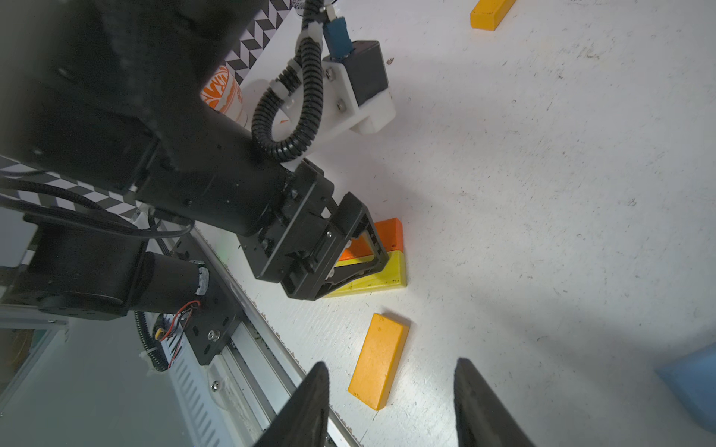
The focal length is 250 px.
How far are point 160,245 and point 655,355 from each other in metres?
0.512

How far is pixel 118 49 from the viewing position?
74 mm

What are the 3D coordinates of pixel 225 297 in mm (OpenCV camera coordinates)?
(-165, 70, 282)

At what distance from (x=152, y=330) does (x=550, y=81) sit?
1.672 ft

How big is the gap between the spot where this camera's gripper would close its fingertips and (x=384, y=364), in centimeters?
10.1

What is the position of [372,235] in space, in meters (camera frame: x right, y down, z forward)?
(0.001, 0.003, 0.177)

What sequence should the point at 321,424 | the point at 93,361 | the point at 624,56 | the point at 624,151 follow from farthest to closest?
the point at 93,361, the point at 624,56, the point at 624,151, the point at 321,424

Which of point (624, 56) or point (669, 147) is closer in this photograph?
point (669, 147)

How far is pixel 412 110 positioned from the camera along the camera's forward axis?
0.887 feet

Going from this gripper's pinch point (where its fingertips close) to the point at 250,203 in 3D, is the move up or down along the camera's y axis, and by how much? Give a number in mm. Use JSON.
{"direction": "up", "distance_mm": 66}

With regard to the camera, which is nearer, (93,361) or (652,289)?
(652,289)

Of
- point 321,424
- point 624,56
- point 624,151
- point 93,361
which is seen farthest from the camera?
point 93,361

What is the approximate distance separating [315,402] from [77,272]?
0.255 metres

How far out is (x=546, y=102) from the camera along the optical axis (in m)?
0.213

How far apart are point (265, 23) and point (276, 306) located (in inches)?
21.14

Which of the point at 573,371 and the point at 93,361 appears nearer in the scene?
the point at 573,371

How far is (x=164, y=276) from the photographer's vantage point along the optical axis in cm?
26.9

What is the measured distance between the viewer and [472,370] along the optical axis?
89 millimetres

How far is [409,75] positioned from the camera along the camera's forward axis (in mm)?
290

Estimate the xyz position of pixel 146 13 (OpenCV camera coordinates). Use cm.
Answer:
(-6.3, -5.7, 7.1)

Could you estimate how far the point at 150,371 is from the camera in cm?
30.4

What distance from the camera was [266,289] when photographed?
10.72 inches

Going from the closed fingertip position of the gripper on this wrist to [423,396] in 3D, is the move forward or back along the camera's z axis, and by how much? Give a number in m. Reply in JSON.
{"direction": "forward", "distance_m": 0.084}

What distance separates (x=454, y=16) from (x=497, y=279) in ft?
0.946

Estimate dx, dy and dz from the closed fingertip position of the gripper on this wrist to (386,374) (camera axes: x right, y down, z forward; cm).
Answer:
(0.6, 4.7, 8.9)

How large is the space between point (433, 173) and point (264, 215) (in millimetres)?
154

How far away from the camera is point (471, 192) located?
0.214 meters
